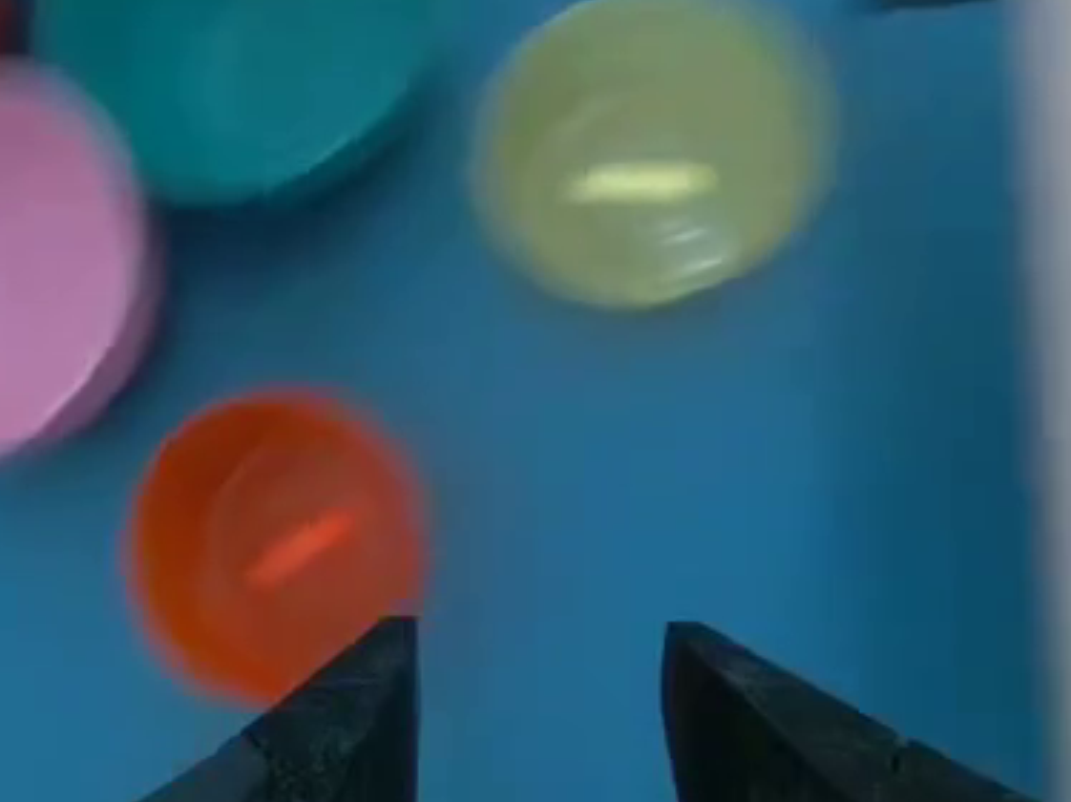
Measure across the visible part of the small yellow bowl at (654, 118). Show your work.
Physical size ≈ 15.5 cm
Edges: (480, 211), (823, 74)
Size in pixels = √((823 − 480)² + (211 − 74)²) = 369 px
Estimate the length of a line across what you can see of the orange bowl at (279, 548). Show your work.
Physical size ≈ 13.0 cm
Edges: (143, 620), (397, 449)
Size in pixels = √((397 − 143)² + (620 − 449)²) = 306 px
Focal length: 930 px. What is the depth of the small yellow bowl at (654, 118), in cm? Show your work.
Depth = focal length × physical size ÷ size in pixels = 930 × 15.5 ÷ 369 = 39.1 cm
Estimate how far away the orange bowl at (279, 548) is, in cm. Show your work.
Depth = focal length × physical size ÷ size in pixels = 930 × 13.0 ÷ 306 = 39.5 cm
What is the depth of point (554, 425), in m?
0.395
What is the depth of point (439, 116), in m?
0.411
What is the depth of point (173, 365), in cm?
42.3
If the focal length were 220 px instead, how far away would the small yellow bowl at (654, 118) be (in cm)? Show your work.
Depth = focal length × physical size ÷ size in pixels = 220 × 15.5 ÷ 369 = 9.2 cm
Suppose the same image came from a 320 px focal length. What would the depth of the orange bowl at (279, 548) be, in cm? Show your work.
Depth = focal length × physical size ÷ size in pixels = 320 × 13.0 ÷ 306 = 13.6 cm
